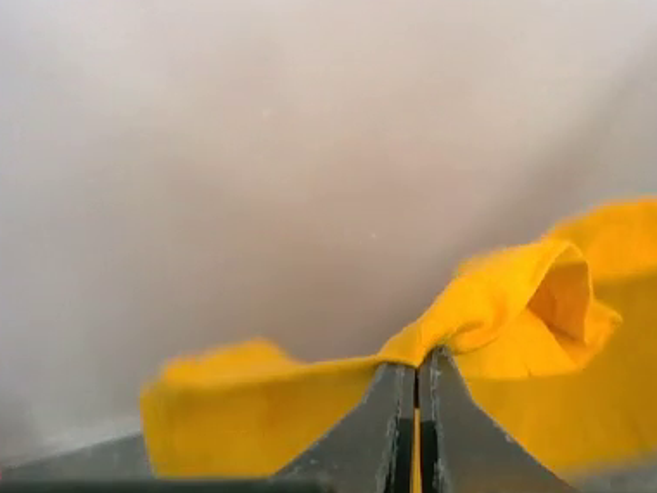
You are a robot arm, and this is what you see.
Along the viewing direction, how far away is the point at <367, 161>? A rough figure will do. It's about 54 cm away.
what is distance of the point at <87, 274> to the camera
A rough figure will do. 54 cm.
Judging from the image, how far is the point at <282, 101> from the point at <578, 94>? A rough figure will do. 26 cm or so.
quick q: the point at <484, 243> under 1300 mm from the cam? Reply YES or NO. YES
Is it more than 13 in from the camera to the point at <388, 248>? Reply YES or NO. YES
